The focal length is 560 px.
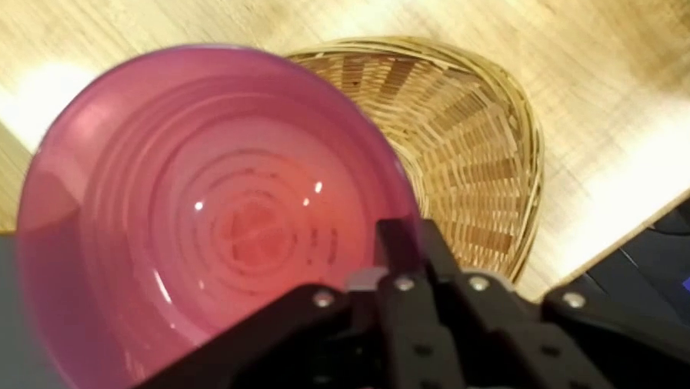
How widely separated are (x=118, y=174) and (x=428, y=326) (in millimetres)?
125

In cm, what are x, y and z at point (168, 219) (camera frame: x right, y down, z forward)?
(-6.1, 0.9, 19.2)

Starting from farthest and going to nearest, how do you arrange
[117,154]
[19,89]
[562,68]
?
[19,89]
[562,68]
[117,154]

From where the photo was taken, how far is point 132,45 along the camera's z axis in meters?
0.324

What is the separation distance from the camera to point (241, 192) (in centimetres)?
19.0

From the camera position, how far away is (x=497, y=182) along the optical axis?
269mm

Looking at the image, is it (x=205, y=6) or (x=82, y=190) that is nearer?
(x=82, y=190)

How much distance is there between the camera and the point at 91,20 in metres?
0.323

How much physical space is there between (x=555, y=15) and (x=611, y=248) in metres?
0.131

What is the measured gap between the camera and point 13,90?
1.110ft

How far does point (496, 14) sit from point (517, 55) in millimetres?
24

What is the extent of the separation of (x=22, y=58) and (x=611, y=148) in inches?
13.57

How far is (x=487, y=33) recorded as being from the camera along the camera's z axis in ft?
1.000

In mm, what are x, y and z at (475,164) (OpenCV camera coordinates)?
(64, -15, 284)

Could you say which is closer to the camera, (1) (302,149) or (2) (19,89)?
(1) (302,149)

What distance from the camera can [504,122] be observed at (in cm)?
24.6

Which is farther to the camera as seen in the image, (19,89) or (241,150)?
(19,89)

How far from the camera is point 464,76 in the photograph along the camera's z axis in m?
0.245

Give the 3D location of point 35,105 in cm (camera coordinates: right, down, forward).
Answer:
(-19.2, -5.5, 33.8)

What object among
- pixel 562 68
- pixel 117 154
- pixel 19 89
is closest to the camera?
pixel 117 154

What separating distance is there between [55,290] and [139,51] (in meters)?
0.187

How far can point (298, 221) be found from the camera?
0.634 ft

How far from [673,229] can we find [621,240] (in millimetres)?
562
